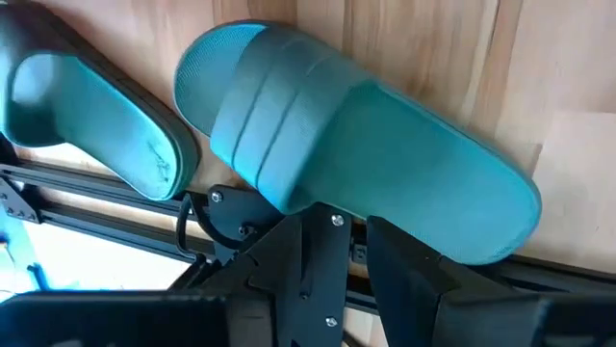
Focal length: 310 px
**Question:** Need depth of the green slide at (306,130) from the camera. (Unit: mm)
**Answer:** Roughly 177mm.

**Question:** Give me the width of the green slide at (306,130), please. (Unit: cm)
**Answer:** Roughly 9.4cm.

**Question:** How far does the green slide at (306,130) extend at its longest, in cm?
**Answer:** Roughly 25.9cm.

